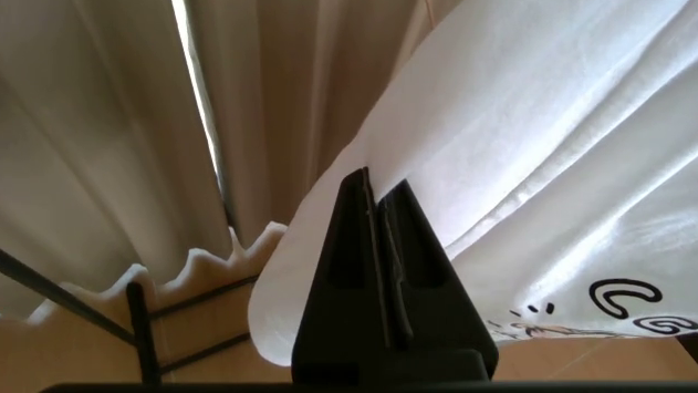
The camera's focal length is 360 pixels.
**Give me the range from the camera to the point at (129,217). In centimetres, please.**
Around 76.4 centimeters.

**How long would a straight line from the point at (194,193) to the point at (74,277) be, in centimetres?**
Close to 40.9 centimeters.

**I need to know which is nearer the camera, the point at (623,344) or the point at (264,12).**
The point at (264,12), by the look of it.

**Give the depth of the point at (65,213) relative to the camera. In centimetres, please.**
Depth: 68.4 centimeters.

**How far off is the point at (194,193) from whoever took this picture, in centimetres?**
Roughly 84.1 centimeters from the viewpoint.

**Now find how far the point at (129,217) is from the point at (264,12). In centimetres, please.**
51.9 centimeters or so.

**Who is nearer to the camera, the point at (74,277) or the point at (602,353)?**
The point at (74,277) is nearer the lens.

